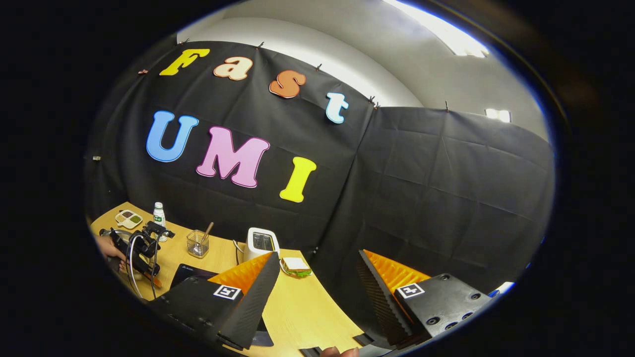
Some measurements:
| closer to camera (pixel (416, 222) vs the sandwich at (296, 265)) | sandwich at (296, 265) |
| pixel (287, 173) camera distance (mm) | 1044 |
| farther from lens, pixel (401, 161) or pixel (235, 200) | pixel (401, 161) |
